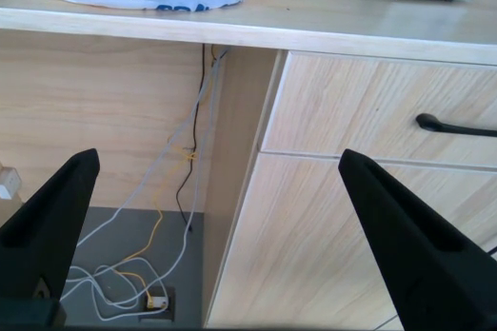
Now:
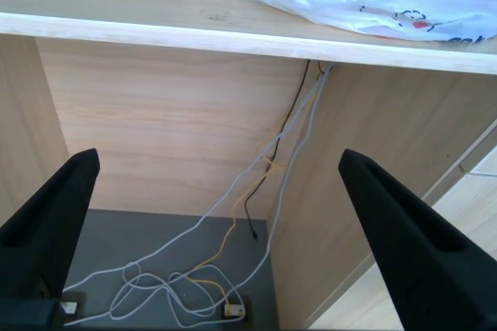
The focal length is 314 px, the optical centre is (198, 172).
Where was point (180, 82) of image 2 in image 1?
[82, 72]
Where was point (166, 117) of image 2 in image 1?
[77, 108]
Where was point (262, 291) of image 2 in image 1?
[189, 284]
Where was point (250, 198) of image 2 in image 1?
[181, 190]
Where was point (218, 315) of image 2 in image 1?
[140, 307]
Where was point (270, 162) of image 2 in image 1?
[192, 153]
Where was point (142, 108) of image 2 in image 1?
[52, 99]
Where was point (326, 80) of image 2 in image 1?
[221, 66]
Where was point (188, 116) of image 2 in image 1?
[99, 107]
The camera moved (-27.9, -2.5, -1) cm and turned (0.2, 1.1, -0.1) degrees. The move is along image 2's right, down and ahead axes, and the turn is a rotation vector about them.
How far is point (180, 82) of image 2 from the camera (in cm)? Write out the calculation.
In image 1: (82, 72)
Lens distortion: small
Corrected for the turn = (82, 72) rotated by (-0.2, -1.1, 0.1) degrees = (75, 72)
Disparity in x = 75 - 180 = -105 px
Pixels from centre = 75 - 198 = -123 px
Depth = (focal length × move right - pixels from centre × move ahead) / disparity = (314 × (-27.9) - (-123) × (-1)) / (-105) = (-8760.6 - 123) / (-105) = -8883.6 / (-105) = 84.6 cm
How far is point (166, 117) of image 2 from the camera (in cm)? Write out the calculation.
In image 1: (77, 108)
Lens distortion: small
Corrected for the turn = (77, 108) rotated by (-0.2, -1.1, 0.1) degrees = (70, 108)
Disparity in x = 70 - 166 = -96 px
Pixels from centre = 70 - 198 = -128 px
Depth = (focal length × move right - pixels from centre × move ahead) / disparity = (314 × (-27.9) - (-128) × (-1)) / (-96) = (-8760.6 - 128) / (-96) = -8888.6 / (-96) = 92.6 cm
